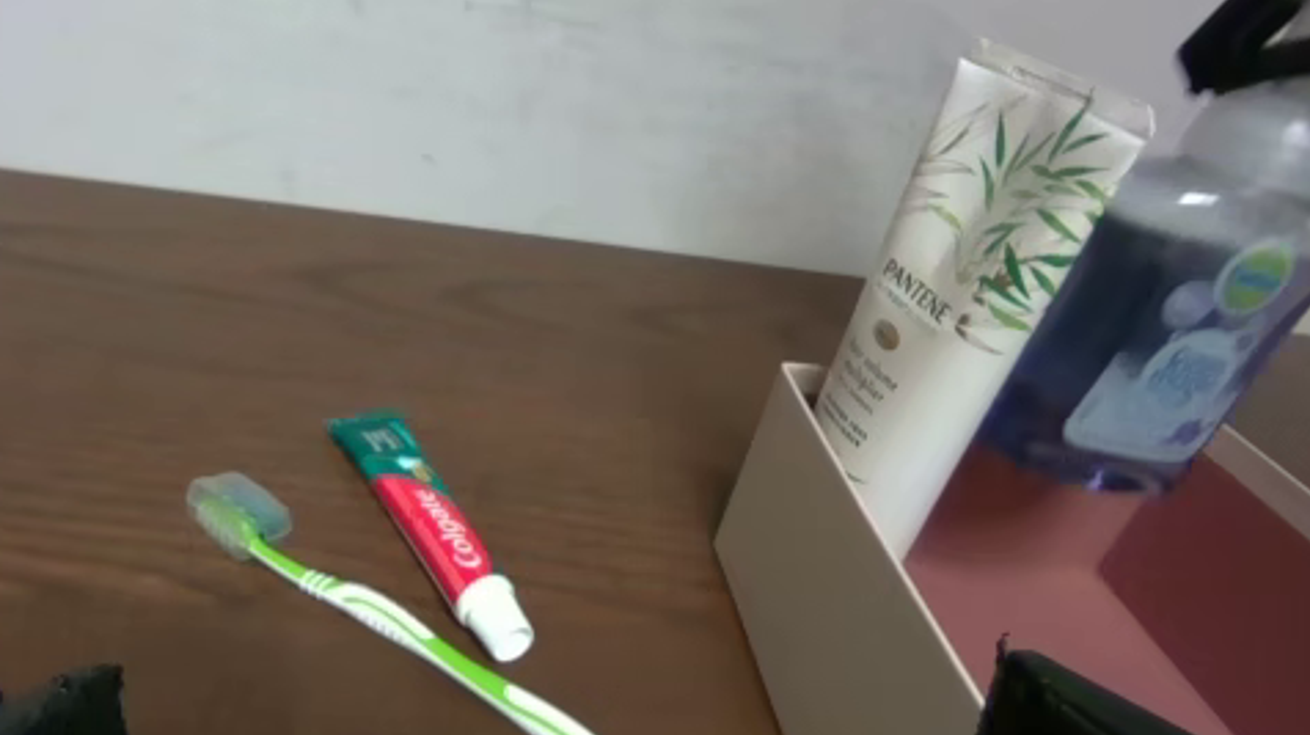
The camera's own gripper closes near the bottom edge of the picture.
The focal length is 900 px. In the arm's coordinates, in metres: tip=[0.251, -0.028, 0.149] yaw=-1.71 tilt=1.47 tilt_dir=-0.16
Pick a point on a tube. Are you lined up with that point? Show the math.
Tube: pixel (1036, 139)
Spot straight below the gripper: below the image
Error right in the image ≈ 0.127 m
Error up in the image ≈ 0.174 m
Image right, in the arm's axes = (cos(yaw), sin(yaw)) = (cos(-1.71), sin(-1.71)) = (-0.139, -0.990)
Image up, in the arm's axes = (-sin(yaw), cos(yaw)) = (0.990, -0.139)
Move = error right × image right + error up × image up = 0.127 × (-0.139, -0.990) + 0.174 × (0.990, -0.139) = (0.155, -0.150) m
Target = tip + move = (0.251, -0.028) + (0.155, -0.150) = (0.406, -0.178) m
Distance to move = √(0.155² + (-0.150)²) = 0.216 m
Lined up (within 0.02 m)? 0.216 ≥ 0.02, so no
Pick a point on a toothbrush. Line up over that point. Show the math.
Toothbrush: pixel (240, 513)
Spot straight below the gripper: below the image
Error right in the image ≈ -0.080 m
Error up in the image ≈ 0.188 m
Image right, in the arm's axes = (cos(yaw), sin(yaw)) = (cos(-1.71), sin(-1.71)) = (-0.139, -0.990)
Image up, in the arm's axes = (-sin(yaw), cos(yaw)) = (0.990, -0.139)
Move = error right × image right + error up × image up = -0.080 × (-0.139, -0.990) + 0.188 × (0.990, -0.139) = (0.197, 0.053) m
Target = tip + move = (0.251, -0.028) + (0.197, 0.053) = (0.448, 0.025) m
Distance to move = √(0.197² + 0.053²) = 0.204 m
Already lined up (within 0.02 m)? 0.204 ≥ 0.02, so no
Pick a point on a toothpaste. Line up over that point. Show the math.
Toothpaste: pixel (375, 439)
Spot straight below the gripper: below the image
Error right in the image ≈ -0.039 m
Error up in the image ≈ 0.243 m
Image right, in the arm's axes = (cos(yaw), sin(yaw)) = (cos(-1.71), sin(-1.71)) = (-0.139, -0.990)
Image up, in the arm's axes = (-sin(yaw), cos(yaw)) = (0.990, -0.139)
Move = error right × image right + error up × image up = -0.039 × (-0.139, -0.990) + 0.243 × (0.990, -0.139) = (0.246, 0.005) m
Target = tip + move = (0.251, -0.028) + (0.246, 0.005) = (0.497, -0.023) m
Distance to move = √(0.246² + 0.005²) = 0.246 m
Already lined up (within 0.02 m)? 0.246 ≥ 0.02, so no
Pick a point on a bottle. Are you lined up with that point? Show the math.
Bottle: pixel (1220, 246)
Spot straight below the gripper: below the image
Error right in the image ≈ 0.190 m
Error up in the image ≈ 0.169 m
Image right, in the arm's axes = (cos(yaw), sin(yaw)) = (cos(-1.71), sin(-1.71)) = (-0.139, -0.990)
Image up, in the arm's axes = (-sin(yaw), cos(yaw)) = (0.990, -0.139)
Move = error right × image right + error up × image up = 0.190 × (-0.139, -0.990) + 0.169 × (0.990, -0.139) = (0.141, -0.212) m
Target = tip + move = (0.251, -0.028) + (0.141, -0.212) = (0.392, -0.240) m
Distance to move = √(0.141² + (-0.212)²) = 0.255 m
Lined up (within 0.02 m)? 0.255 ≥ 0.02, so no
